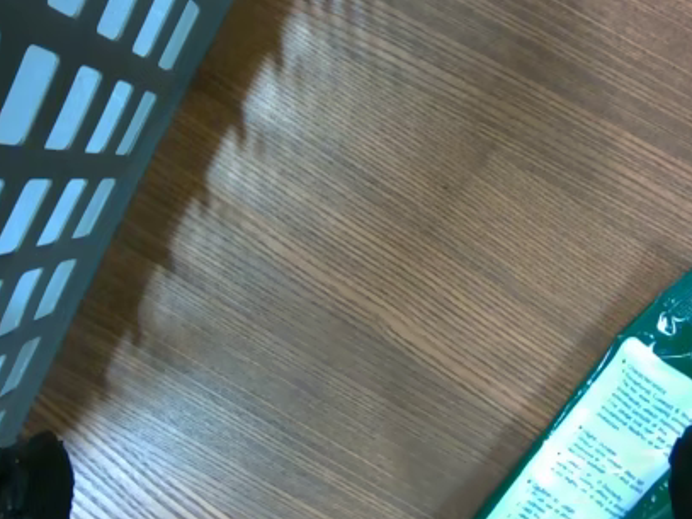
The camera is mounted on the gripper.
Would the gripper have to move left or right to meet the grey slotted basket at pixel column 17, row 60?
left
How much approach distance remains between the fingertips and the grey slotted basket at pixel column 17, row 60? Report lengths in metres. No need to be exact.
0.08 m
